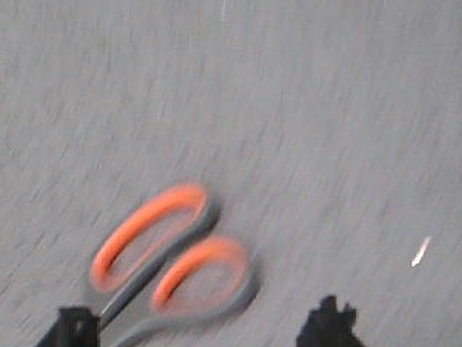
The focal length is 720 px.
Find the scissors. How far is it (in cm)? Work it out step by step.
Pixel: (133, 300)
Endpoints: (87, 302), (231, 238)
Apparent size = sqrt((231 - 87)^2 + (302 - 238)^2) = 158 px
True size: about 7.4 cm
Depth = focal length * true size / apparent size = 720 * 7.4 / 158 = 33.7 cm
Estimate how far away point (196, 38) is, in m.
0.443
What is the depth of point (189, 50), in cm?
43.8
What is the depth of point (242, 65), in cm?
41.8
